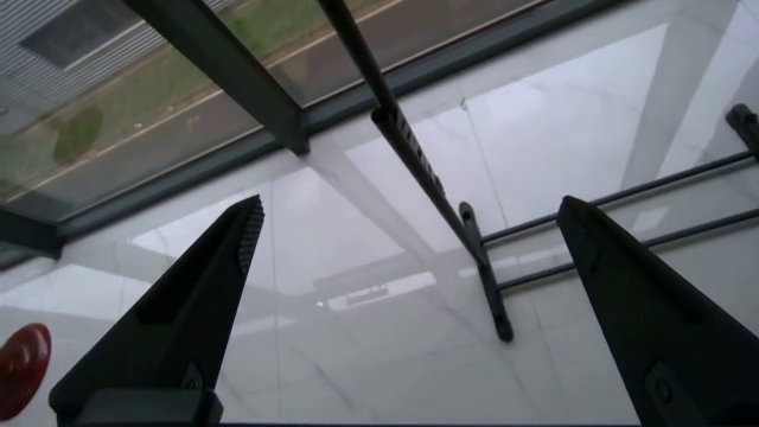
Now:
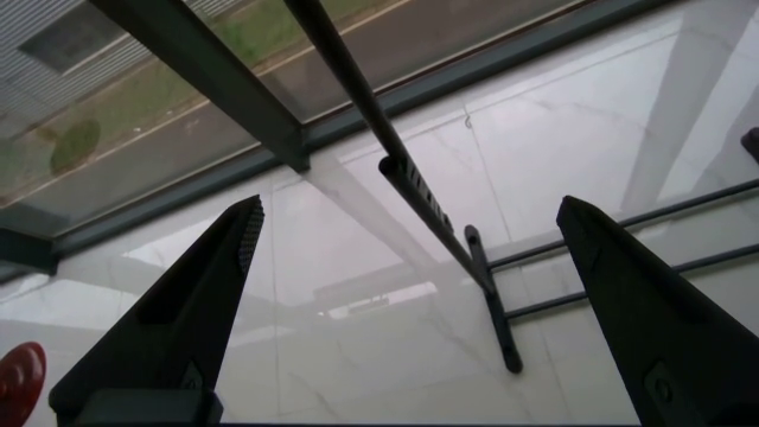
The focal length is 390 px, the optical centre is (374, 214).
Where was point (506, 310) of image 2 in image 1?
[499, 281]
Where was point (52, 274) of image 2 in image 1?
[57, 258]
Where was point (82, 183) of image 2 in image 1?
[87, 166]
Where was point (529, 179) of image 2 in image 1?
[523, 158]
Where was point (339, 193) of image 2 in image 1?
[339, 175]
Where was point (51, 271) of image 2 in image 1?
[56, 254]
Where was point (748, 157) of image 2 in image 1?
[732, 131]
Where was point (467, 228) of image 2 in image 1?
[462, 205]
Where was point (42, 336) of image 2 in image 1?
[48, 320]
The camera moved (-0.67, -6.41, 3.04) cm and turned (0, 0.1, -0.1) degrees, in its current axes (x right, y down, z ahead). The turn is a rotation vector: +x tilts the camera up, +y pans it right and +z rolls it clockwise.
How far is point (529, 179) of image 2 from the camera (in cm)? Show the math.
In image 1: (523, 158)
Lens distortion: small
Corrected for the turn = (523, 158) rotated by (0, -0.1, 0.1) degrees = (522, 158)
Parallax in y = 158 - 179 = -21 px
Pixels from centre = 158 - 214 = -56 px
Depth = (focal length × move down - pixels from centre × move ahead) / parallax = (390 × (-6.41) - (-56) × 3.04) / (-21) = (-2499.9 - (-170.24)) / (-21) = -2329.66 / (-21) = 110.9 cm
